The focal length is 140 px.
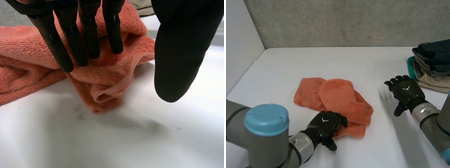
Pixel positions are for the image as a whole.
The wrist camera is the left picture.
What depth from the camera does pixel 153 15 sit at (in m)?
0.574

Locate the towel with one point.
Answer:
(28, 52)

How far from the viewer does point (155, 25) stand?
0.436 m
